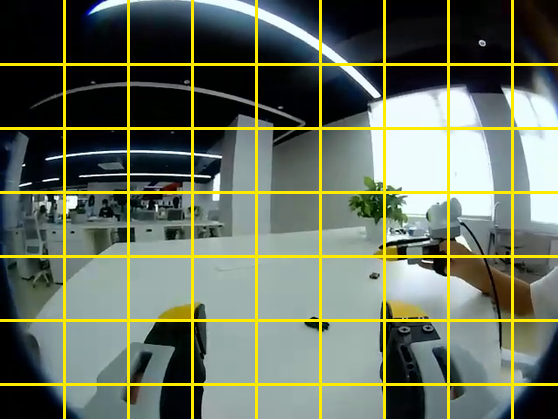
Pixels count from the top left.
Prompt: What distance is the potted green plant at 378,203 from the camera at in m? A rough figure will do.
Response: 1.0 m

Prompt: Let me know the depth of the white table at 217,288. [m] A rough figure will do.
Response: 0.3 m

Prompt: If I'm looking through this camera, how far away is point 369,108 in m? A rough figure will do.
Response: 2.3 m

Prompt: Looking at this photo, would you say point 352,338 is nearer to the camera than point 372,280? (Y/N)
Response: Y

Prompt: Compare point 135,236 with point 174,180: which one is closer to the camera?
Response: point 135,236

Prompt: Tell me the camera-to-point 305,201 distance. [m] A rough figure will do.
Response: 3.3 m

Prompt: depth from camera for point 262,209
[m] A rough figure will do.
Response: 3.3 m

